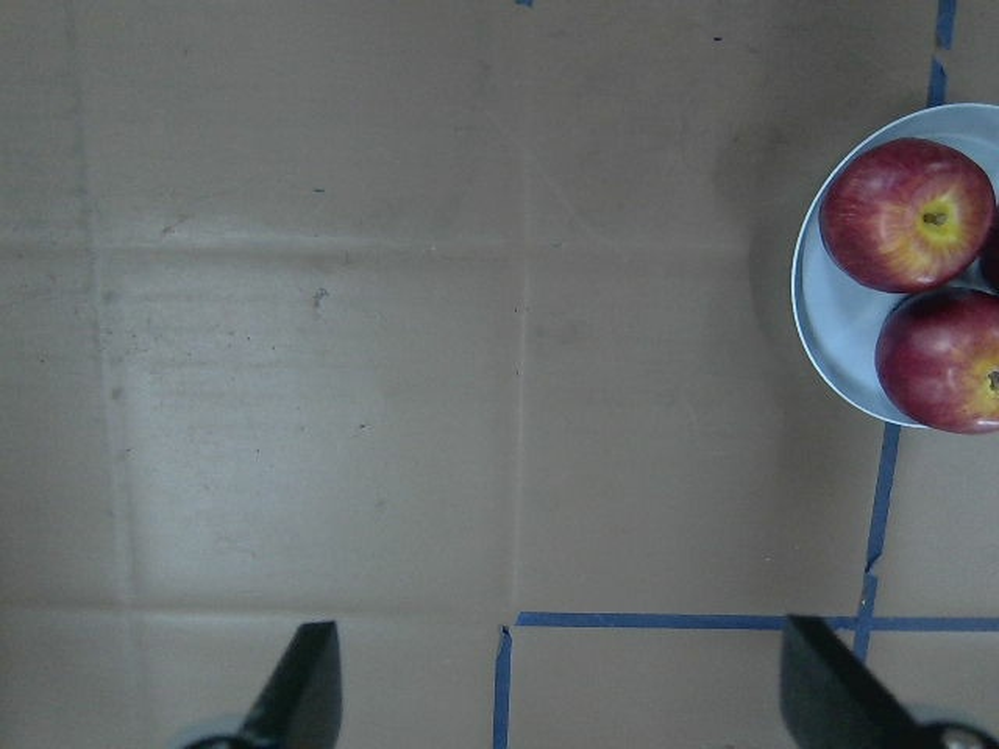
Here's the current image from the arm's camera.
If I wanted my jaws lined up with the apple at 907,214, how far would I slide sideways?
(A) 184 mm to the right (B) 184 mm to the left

(A)

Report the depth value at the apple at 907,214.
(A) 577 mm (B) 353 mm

(B)

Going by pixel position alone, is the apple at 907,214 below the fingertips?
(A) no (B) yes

(A)

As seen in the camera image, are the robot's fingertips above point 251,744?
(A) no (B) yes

(B)

